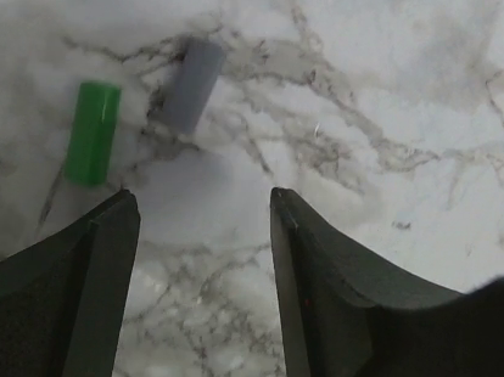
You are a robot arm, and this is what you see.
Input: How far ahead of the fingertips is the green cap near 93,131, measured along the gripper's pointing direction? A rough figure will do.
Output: 1 cm
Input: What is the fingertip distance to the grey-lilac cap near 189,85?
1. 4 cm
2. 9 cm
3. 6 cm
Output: 1
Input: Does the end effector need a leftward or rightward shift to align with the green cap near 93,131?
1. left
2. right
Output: 1
